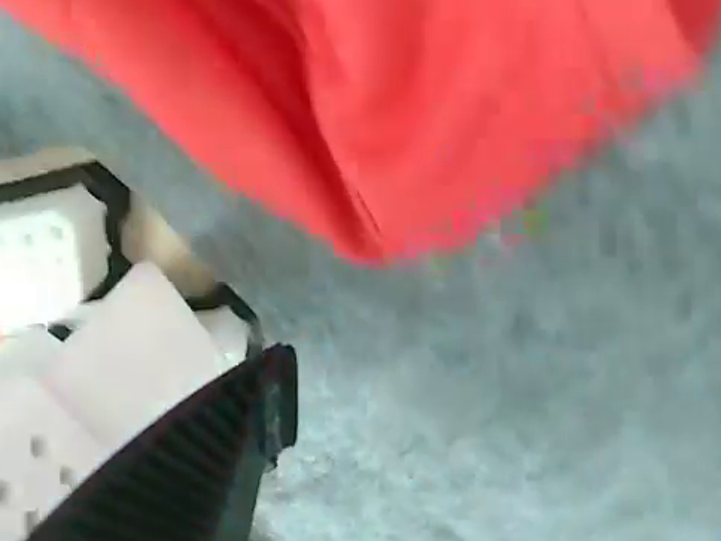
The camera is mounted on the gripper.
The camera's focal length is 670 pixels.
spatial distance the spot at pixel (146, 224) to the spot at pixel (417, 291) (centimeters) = 8.3
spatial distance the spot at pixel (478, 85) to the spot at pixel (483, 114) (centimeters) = 0.7
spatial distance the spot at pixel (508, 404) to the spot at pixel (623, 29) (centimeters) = 11.0
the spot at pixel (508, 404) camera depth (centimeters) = 19.9
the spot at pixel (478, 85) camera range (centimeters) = 14.7
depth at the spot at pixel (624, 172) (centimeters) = 15.2
